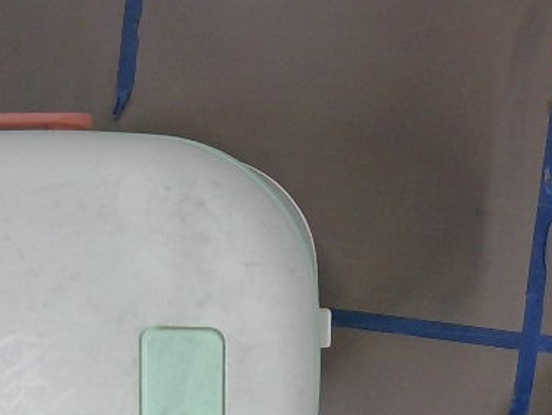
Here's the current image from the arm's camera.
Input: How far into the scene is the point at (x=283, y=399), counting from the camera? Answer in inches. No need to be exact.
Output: about 8 inches
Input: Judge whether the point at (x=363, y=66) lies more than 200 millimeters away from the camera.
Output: yes
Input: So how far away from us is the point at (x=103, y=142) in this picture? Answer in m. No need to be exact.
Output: about 0.22 meters
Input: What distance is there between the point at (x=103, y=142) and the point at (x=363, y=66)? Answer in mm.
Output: about 203 millimeters
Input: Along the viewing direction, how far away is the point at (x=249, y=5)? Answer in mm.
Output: about 386 millimeters
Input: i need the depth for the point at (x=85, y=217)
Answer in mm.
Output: about 205 millimeters
